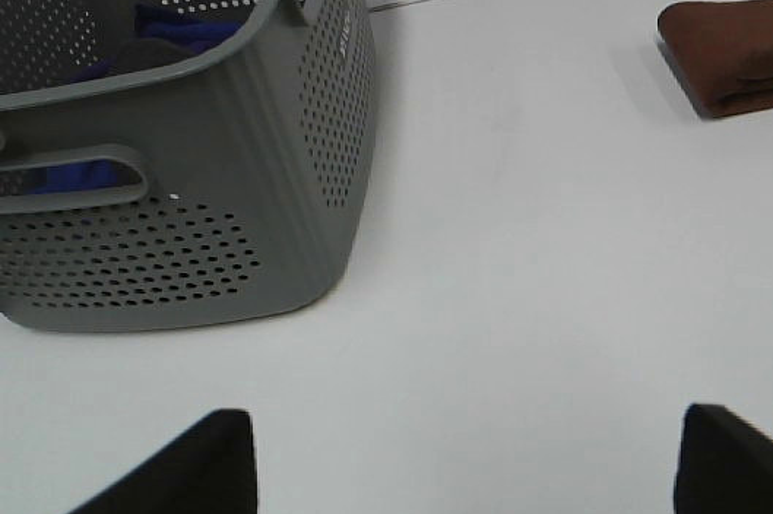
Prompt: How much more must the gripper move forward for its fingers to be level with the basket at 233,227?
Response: About 27.1 centimetres.

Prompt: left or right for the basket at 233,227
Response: Left.

